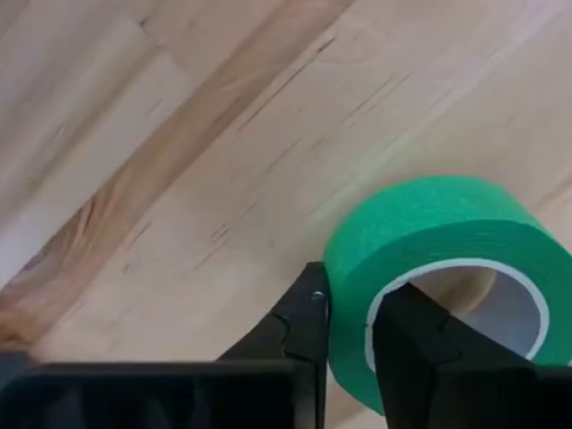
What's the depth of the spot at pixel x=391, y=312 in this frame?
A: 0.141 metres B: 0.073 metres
B
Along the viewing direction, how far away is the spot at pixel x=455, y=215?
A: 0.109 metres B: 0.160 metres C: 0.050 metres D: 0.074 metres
D
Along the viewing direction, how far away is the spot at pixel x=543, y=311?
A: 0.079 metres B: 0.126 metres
A
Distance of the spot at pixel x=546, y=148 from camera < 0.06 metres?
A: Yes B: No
B
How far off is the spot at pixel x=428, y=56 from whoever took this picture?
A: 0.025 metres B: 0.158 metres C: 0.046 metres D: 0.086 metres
D
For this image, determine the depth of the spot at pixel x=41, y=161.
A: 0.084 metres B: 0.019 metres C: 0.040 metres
A
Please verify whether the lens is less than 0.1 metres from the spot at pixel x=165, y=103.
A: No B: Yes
B
